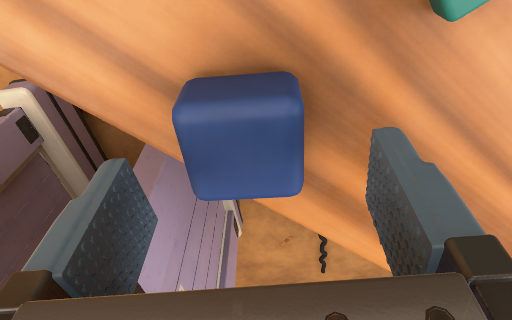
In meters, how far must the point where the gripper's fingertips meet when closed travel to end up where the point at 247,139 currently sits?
0.020

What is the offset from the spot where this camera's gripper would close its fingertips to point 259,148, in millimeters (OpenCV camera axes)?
(3, -13, 12)

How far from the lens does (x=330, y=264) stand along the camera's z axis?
5.521ft

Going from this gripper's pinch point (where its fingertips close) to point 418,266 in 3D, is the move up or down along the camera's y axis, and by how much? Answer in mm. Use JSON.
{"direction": "down", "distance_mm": 20}

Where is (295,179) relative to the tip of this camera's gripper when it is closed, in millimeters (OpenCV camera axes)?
(21, 2, 24)

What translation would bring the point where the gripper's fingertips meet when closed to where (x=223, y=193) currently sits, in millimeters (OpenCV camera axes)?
(-15, 9, 30)

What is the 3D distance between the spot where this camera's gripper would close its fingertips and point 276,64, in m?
0.063

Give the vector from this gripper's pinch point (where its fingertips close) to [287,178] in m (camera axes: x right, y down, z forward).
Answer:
(0.017, 0.001, 0.023)

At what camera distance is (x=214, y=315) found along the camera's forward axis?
0.062m

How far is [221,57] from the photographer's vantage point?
0.511 feet

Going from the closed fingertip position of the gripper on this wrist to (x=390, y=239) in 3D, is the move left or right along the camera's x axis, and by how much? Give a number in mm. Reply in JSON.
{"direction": "right", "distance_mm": 48}

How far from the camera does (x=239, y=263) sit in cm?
169.2

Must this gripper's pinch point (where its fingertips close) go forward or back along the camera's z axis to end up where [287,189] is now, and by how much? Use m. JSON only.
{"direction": "forward", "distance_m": 0.028}

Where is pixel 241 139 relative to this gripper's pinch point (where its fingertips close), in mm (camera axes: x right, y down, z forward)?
(-5, -17, 9)

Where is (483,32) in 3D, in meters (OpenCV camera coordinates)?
(0.106, -0.059, 0.146)

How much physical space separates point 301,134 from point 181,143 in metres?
0.055

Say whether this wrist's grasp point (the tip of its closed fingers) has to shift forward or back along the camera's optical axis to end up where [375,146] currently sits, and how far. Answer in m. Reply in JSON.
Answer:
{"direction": "back", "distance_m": 0.019}

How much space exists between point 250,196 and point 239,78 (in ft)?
0.196

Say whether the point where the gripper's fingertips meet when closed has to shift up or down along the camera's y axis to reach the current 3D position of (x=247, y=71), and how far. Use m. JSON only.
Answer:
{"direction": "up", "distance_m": 0.053}

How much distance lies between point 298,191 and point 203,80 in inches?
2.89
